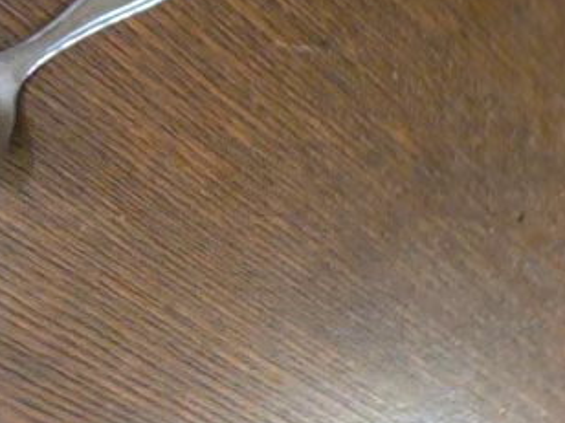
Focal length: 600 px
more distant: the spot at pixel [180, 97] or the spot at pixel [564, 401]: spot at pixel [564, 401]
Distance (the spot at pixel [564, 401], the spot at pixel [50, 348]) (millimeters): 125
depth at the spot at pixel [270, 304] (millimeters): 136
